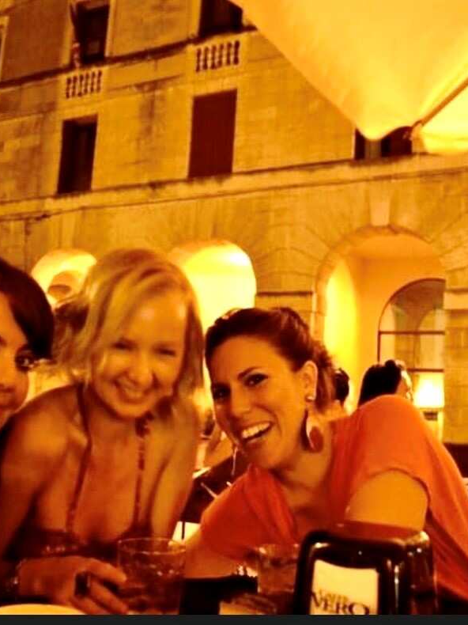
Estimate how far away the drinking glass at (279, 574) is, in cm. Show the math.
Opposite edges: (280, 544), (278, 613)
Physical size ≈ 15.1 cm
Apparent size = √((280 - 278)² + (613 - 544)²) = 69 px
Focal length ≈ 680 px
Distance = focal length · physical size / apparent size = 680 · 15.1 / 69 = 148.8 cm
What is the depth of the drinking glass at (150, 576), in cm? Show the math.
Opposite edges: (150, 537), (150, 614)
Physical size ≈ 17.2 cm
Apparent size = 614 - 537 = 77 px
Distance = focal length · physical size / apparent size = 680 · 17.2 / 77 = 151.9 cm
